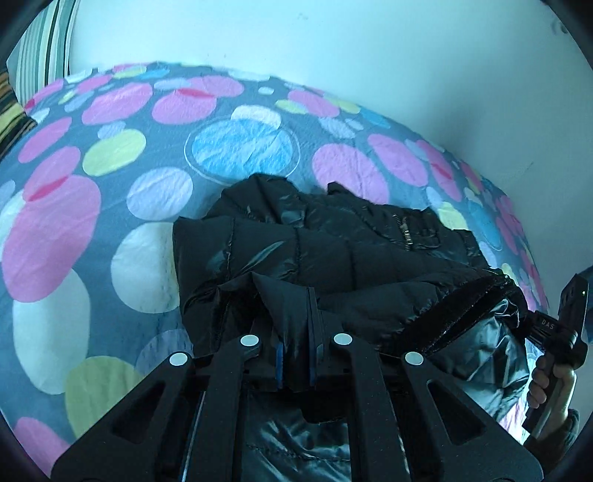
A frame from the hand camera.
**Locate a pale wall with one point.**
(x=334, y=45)

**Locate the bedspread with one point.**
(x=111, y=185)

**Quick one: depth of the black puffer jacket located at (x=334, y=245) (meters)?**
Roughly 0.181 meters.

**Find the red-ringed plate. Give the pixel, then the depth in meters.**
Not in this picture.

